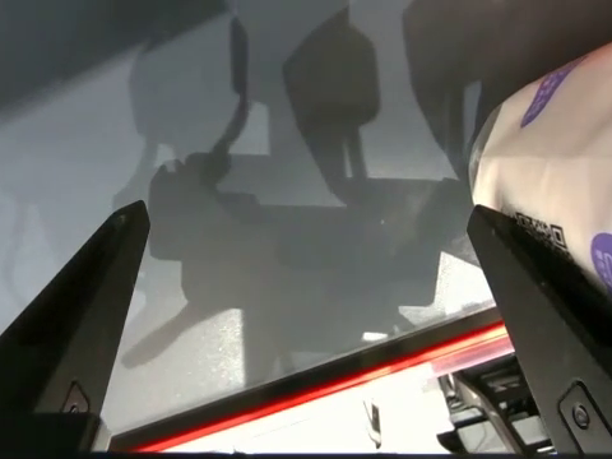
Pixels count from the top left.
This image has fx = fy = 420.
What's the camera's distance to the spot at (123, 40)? 14.3 cm, roughly.
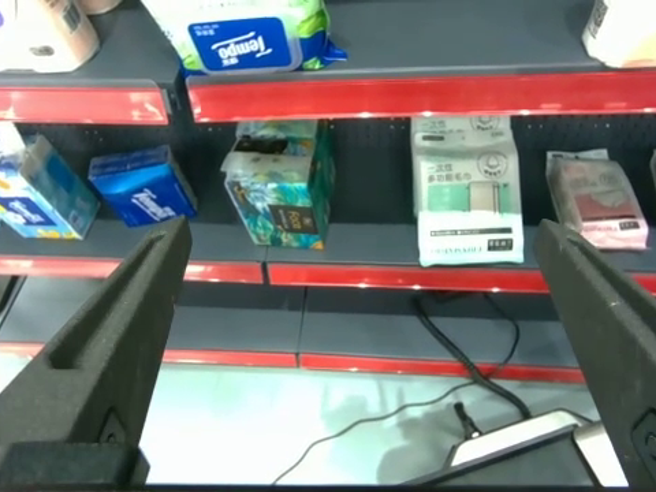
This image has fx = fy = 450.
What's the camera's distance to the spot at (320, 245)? 79.3 cm, roughly.
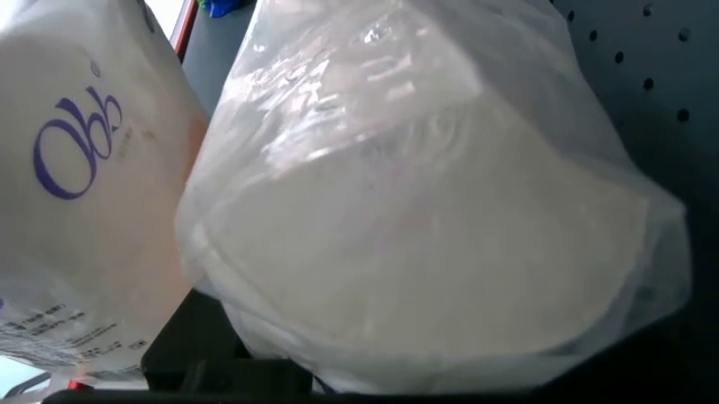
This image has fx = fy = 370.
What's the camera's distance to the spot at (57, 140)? 10.2 cm, roughly.
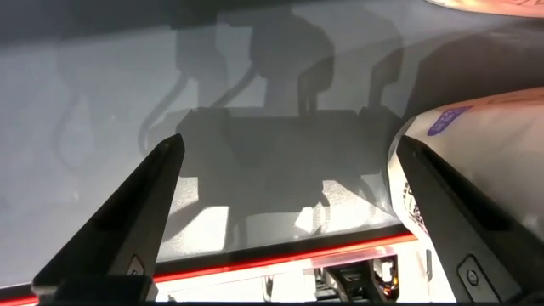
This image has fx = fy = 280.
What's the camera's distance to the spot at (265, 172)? 16.2 cm, roughly.
